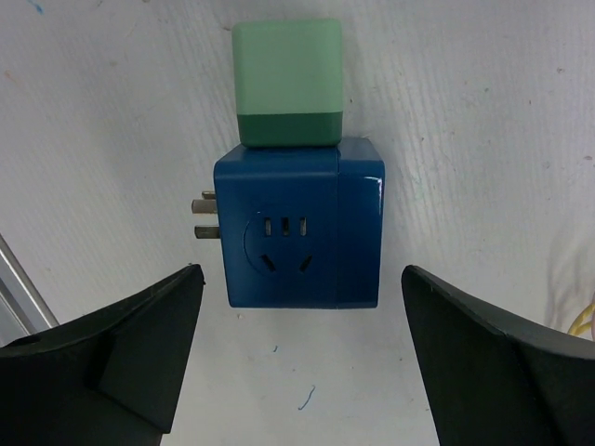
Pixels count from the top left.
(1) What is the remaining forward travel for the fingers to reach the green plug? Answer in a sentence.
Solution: It's 0.043 m.
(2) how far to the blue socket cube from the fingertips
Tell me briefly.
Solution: 0.028 m, roughly.
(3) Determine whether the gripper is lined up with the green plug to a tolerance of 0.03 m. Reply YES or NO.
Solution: NO
